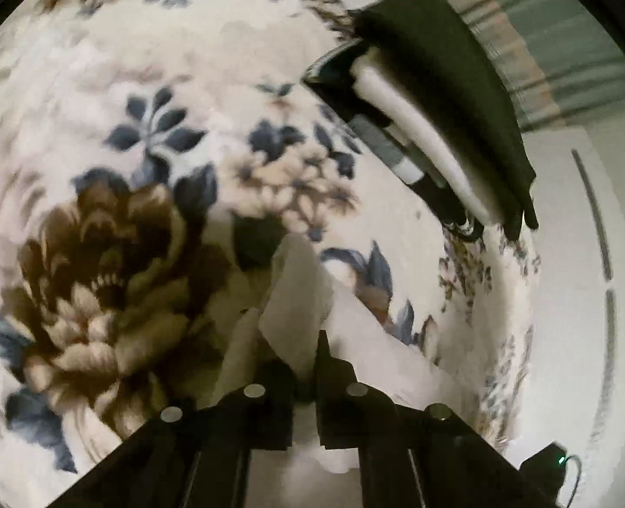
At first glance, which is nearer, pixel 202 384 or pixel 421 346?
pixel 202 384

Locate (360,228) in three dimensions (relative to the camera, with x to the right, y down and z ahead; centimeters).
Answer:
(4.1, -2.2, 22.8)

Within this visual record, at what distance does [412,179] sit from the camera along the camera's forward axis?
28.0cm

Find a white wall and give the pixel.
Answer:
[583, 277]

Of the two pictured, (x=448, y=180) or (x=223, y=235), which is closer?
(x=223, y=235)

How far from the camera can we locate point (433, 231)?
30.2 centimetres

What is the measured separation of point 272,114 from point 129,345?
193 mm

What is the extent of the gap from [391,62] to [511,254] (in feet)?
1.620

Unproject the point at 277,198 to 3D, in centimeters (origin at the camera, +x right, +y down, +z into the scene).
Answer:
(-2.4, -3.9, 18.5)

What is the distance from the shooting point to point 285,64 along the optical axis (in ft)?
0.684

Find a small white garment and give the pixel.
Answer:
(299,303)

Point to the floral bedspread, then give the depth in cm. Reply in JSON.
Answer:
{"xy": [133, 216], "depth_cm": 12.7}

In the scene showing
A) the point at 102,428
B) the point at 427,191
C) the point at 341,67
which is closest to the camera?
the point at 102,428

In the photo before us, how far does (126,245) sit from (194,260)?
0.042 m

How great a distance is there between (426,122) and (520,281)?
514mm

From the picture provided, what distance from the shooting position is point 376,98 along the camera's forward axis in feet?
0.668

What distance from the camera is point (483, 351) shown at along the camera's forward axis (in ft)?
1.151

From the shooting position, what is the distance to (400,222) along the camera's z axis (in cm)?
26.6

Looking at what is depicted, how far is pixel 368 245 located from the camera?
0.758 ft

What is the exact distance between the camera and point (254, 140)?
18.0cm
